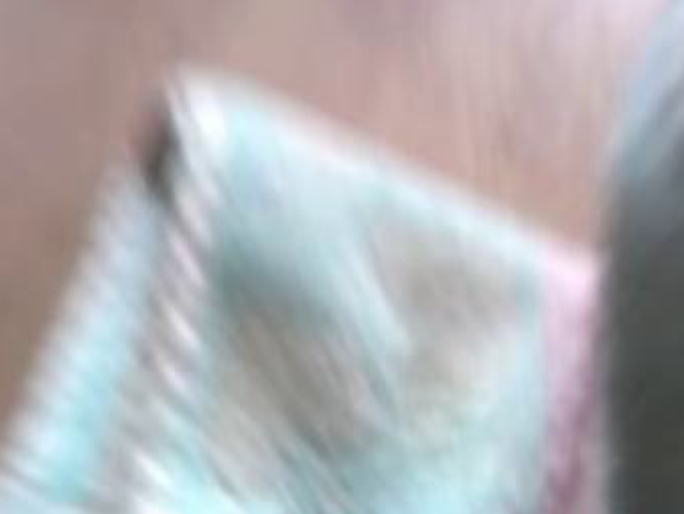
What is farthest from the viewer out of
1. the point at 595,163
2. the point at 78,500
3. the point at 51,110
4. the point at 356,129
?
the point at 595,163

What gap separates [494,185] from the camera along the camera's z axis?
0.771 ft

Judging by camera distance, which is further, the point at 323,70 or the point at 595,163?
the point at 595,163

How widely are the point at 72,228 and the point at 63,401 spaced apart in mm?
35

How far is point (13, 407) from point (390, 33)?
0.461ft

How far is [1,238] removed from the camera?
16.4cm

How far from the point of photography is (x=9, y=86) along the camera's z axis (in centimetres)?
18.0

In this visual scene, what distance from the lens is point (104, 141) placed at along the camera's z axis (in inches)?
7.28

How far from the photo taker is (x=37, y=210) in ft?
0.559

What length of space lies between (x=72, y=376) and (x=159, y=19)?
8.9 centimetres

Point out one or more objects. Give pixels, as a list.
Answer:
- blurred towel (297, 342)

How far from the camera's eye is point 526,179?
242 mm

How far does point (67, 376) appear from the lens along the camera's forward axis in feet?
0.516

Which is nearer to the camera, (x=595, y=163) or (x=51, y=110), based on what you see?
(x=51, y=110)

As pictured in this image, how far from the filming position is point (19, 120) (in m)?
0.178

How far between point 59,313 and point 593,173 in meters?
0.154

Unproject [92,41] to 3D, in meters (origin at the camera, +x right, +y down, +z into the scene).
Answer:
(-0.053, -0.045, 0.195)

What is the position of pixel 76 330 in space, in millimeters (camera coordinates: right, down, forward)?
(-48, 13, 162)
